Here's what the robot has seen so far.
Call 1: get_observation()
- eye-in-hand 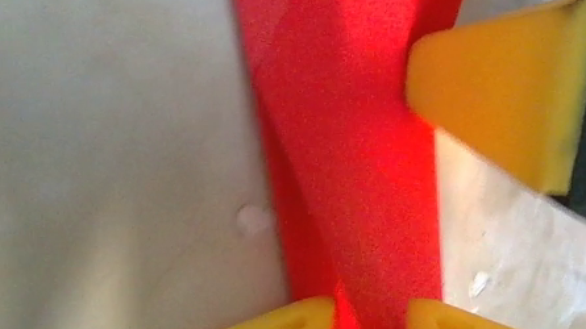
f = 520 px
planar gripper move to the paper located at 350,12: left: 0 centimeters / up: 5 centimeters
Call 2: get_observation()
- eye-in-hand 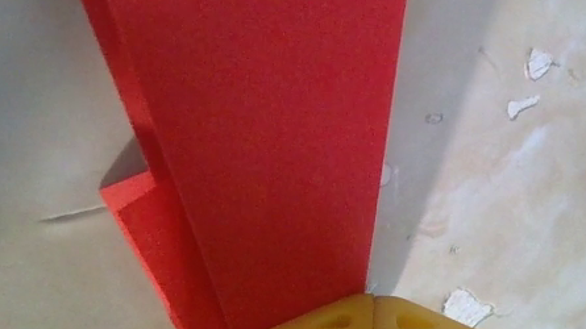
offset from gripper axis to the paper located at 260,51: left: 2 centimeters / up: 5 centimeters
